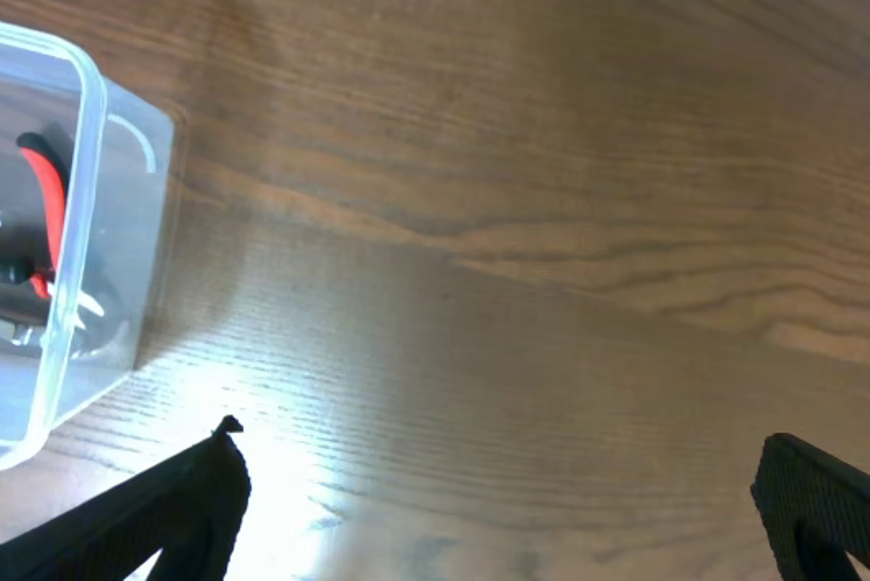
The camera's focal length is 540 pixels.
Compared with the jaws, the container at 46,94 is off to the left.
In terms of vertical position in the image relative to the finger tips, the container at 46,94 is further up.
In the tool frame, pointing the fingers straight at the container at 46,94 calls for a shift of 0.256 meters to the left and 0.043 meters up.
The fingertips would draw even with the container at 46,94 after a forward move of 0.243 meters.
